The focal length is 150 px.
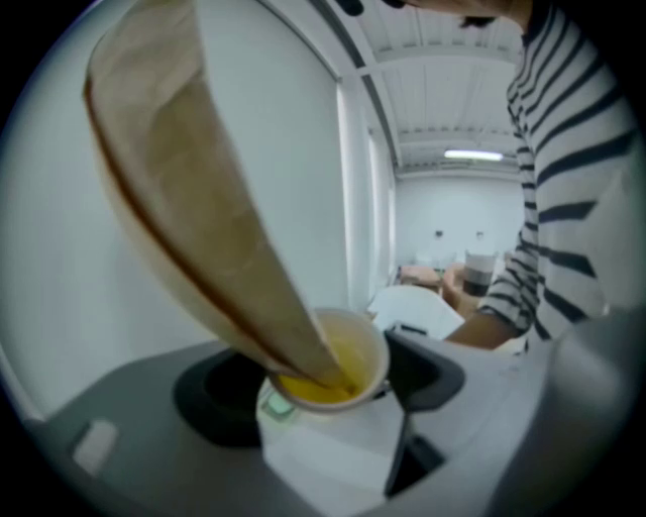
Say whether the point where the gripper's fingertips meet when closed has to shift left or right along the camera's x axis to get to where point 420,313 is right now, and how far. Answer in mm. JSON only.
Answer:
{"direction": "right", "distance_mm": 889}

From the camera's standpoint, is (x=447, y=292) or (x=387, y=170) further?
(x=387, y=170)

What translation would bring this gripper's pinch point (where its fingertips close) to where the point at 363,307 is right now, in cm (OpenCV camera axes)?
(30.6, 35.4, 106.3)

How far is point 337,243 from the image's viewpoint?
0.992m

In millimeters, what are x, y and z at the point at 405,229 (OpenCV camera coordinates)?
(1997, -686, 3496)

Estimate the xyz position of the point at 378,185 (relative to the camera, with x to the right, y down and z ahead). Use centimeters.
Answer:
(67.8, -92.4, 178.2)

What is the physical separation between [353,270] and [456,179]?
375.4cm

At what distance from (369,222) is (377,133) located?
171.7 centimetres

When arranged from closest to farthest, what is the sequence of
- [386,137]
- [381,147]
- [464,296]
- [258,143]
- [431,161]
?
[258,143]
[464,296]
[381,147]
[386,137]
[431,161]

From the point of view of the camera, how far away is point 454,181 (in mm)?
2682

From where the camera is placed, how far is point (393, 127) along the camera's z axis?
168.6 cm

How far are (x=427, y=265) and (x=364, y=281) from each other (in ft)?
10.325

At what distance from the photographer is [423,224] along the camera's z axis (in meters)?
3.274

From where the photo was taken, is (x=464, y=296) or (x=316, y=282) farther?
(x=464, y=296)

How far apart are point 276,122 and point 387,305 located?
1.559 m

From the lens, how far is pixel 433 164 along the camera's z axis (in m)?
2.798

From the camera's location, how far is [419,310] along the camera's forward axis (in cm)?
125.0

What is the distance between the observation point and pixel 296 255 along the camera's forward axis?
639 millimetres

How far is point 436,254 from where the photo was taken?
3.234m

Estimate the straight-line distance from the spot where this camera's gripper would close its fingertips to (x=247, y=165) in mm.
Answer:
515

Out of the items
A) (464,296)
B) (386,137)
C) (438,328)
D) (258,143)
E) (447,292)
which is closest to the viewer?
(258,143)

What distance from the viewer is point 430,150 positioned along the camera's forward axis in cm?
235.4

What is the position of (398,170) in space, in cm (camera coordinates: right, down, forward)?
(174.9, -208.9, 314.0)

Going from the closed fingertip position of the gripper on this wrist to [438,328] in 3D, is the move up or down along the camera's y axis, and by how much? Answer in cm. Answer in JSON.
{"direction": "down", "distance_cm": 50.7}

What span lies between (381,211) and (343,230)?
103.2 centimetres

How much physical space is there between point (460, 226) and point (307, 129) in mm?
3949
